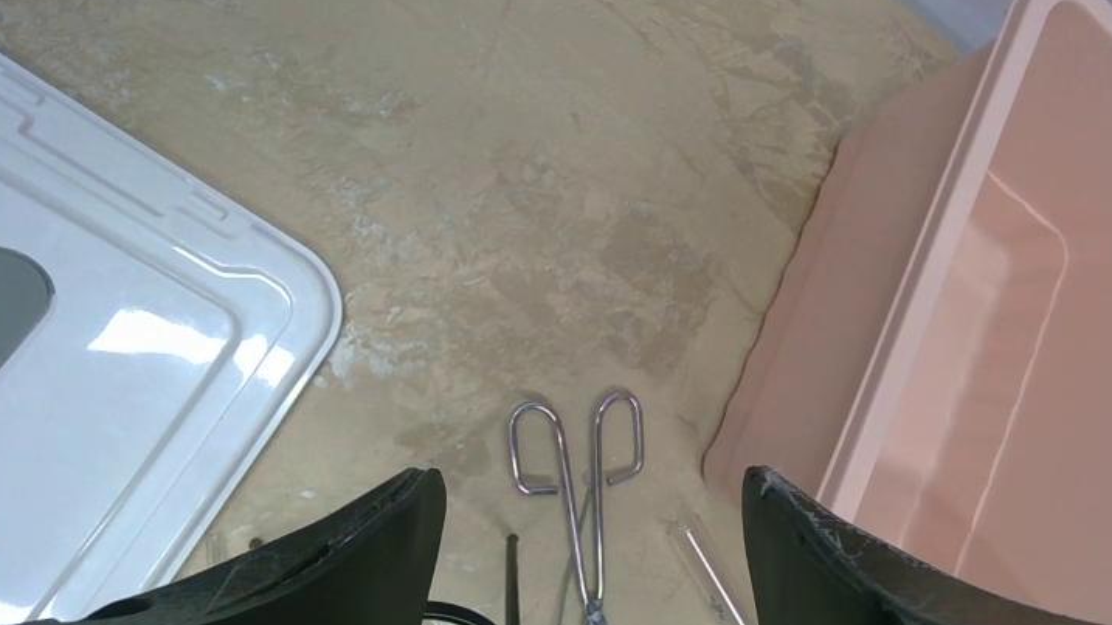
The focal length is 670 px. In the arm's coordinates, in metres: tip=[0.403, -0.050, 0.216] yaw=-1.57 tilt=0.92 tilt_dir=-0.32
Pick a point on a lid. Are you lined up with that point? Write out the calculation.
Lid: pixel (152, 309)
Where the gripper would land if it went straight down: (451, 427)
Gap right in the picture ~ -0.124 m
Gap up in the picture ~ 0.052 m
Picture right, in the arm's axes = (cos(yaw), sin(yaw)) = (cos(-1.57), sin(-1.57)) = (0.001, -1.000)
Picture up, in the arm's axes = (-sin(yaw), cos(yaw)) = (1.000, 0.001)
Move = gap right * picture right + gap up * picture up = -0.124 * (0.001, -1.000) + 0.052 * (1.000, 0.001) = (0.052, 0.124) m
Goal = tip + move = (0.403, -0.050) + (0.052, 0.124) = (0.455, 0.074) m
Length of the move = sqrt(0.052**2 + 0.124**2) = 0.134 m
Lined up (within 0.02 m)? 0.134 >= 0.02, so no
